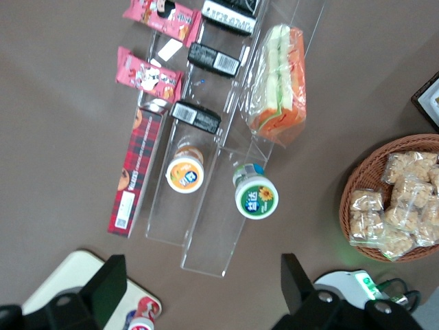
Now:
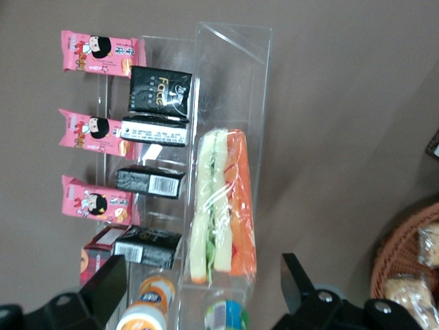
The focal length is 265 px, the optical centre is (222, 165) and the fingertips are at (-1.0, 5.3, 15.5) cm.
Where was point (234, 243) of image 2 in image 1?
[294, 97]
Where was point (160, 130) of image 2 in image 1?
[234, 16]
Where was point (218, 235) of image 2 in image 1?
[285, 89]
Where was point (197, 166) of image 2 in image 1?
[263, 49]
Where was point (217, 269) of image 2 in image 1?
[284, 107]
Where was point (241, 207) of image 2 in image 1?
[300, 80]
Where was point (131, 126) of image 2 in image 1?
[212, 6]
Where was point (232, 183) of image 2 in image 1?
[294, 62]
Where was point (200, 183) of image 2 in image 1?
[269, 57]
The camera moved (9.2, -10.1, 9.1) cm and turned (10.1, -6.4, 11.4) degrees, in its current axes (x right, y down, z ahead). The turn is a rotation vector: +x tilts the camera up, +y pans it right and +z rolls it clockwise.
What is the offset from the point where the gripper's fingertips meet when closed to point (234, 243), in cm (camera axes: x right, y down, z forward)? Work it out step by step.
In image 1: (294, 97)
Lens distortion: small
Without the rotation = (294, 97) rotated by (-10.1, 6.4, -11.4) degrees = (313, 128)
Disparity in y = 128 − 243 = -115 px
Pixels from centre = 128 − 165 = -37 px
Depth = (focal length × move down − pixels from centre × move ahead) / disparity = (265 × (-10.1) − (-37) × 9.1) / (-115) = (-2676.5 − (-336.7)) / (-115) = -2339.8 / (-115) = 20.3 cm
Right of the camera = (x − centre x) × depth / focal length = (234 − 222) × 20.3 / 265 = 0.9 cm
Down from the camera = (y − centre y) × depth / focal length = (243 − 165) × 20.3 / 265 = 6.0 cm
Offset = (right, down, depth) − fingertips = (0.9, 6.0, 20.3) − (-1.0, 5.3, 15.5) = (1.9, 0.7, 4.8) cm
Between the fingers? no
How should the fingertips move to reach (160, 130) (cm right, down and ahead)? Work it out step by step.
In image 1: (234, 16)
Lens distortion: small
Without the rotation = (234, 16) rotated by (-10.1, 6.4, -11.4) degrees = (238, 69)
Disparity in x = 238 − 160 = 78 px
Pixels from centre = 238 − 222 = 16 px
Depth = (focal length × move right − pixels from centre × move ahead) / disparity = (265 × 9.2 − 16 × 9.1) / 78 = (2438 − 145.6) / 78 = 2292.4 / 78 = 29.4 cm
Right of the camera = (x − centre x) × depth / focal length = (160 − 222) × 29.4 / 265 = -6.9 cm
Down from the camera = (y − centre y) × depth / focal length = (130 − 165) × 29.4 / 265 = -3.9 cm
Offset = (right, down, depth) − fingertips = (-6.9, -3.9, 29.4) − (-1.0, 5.3, 15.5) = (-5.9, -9.2, 13.9) cm
Between the fingers? no
